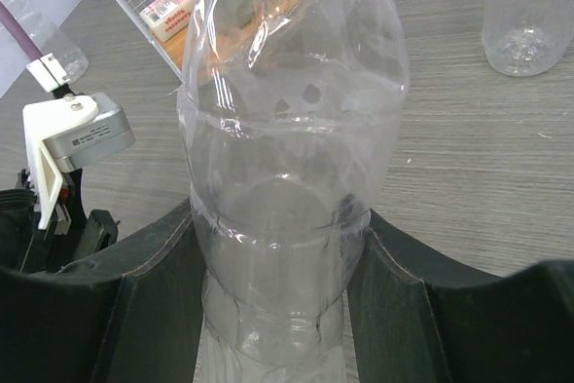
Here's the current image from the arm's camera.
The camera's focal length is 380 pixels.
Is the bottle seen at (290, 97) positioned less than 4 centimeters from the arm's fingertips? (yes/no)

No.

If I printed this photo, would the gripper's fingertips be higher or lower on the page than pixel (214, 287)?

Higher.

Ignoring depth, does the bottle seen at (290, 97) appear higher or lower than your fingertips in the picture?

Higher.

